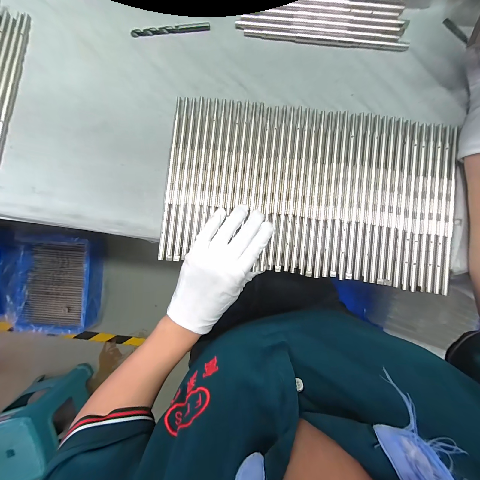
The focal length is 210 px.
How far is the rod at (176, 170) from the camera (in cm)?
27.5
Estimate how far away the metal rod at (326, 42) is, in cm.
27.8
